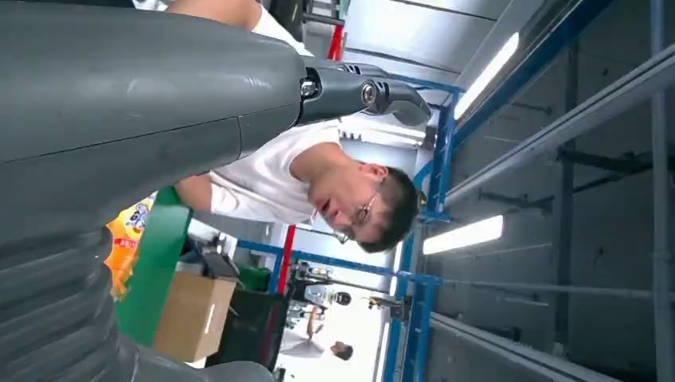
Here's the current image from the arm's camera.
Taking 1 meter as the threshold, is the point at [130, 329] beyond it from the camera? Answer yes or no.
no

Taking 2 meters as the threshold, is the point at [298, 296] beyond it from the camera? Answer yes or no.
yes

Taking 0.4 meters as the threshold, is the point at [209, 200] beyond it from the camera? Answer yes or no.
yes

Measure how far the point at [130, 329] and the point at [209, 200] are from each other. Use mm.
327

